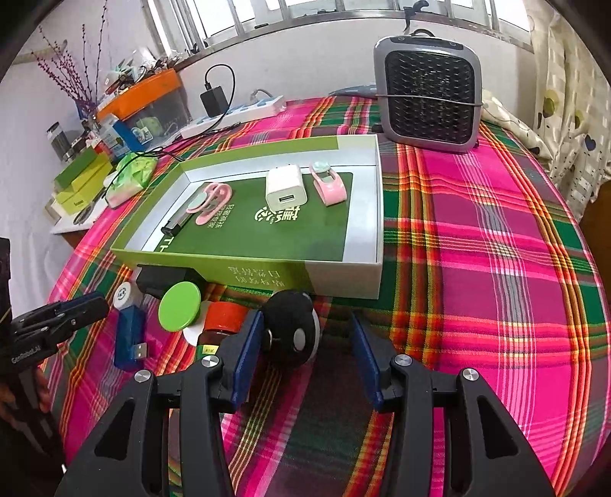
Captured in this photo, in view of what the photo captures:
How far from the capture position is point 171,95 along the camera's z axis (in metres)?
0.510

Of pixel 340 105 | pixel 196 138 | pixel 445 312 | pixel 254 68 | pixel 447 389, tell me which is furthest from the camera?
pixel 254 68

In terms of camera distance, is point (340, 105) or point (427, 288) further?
point (340, 105)

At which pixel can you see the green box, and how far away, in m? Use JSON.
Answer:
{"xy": [267, 275], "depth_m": 0.134}

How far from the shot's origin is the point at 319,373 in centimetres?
11.3

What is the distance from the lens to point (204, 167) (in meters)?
0.256

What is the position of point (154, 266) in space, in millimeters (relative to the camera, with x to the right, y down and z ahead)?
(-115, 7, 155)

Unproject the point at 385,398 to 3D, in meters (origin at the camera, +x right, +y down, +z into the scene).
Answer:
(0.027, 0.047, 0.065)

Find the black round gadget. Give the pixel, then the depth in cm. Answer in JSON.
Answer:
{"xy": [292, 331], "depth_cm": 10.8}

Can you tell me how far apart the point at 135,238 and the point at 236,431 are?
0.212 meters

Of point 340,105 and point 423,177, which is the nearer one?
point 423,177

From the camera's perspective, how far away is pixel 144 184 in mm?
327

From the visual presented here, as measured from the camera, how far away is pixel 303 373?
0.377 feet

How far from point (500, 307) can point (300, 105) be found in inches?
18.87

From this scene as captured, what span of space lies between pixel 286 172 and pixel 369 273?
12.7 centimetres

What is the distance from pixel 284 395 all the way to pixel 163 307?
0.090 metres

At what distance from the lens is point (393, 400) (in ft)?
0.210

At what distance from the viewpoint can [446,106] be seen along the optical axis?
16.7cm

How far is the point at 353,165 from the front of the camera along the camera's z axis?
0.217 metres
